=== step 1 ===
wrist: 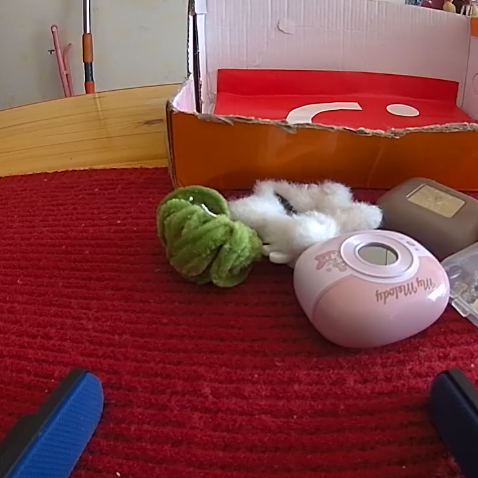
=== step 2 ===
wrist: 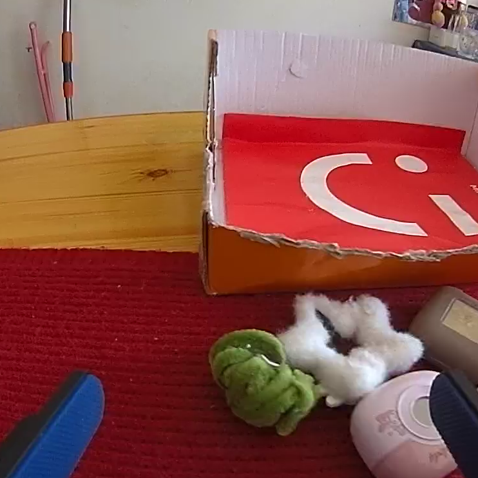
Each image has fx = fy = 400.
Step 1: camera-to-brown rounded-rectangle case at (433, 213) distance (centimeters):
15.8
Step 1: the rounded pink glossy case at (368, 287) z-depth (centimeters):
11.4
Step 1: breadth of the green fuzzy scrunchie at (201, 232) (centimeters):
2.9
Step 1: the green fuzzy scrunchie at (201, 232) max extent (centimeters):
4.4
